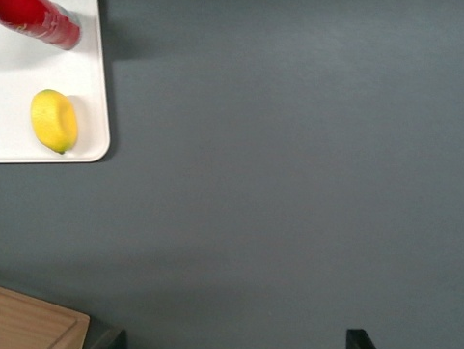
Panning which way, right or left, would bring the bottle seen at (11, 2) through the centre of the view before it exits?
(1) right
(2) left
2
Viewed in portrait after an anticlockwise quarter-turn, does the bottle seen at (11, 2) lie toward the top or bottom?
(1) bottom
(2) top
1
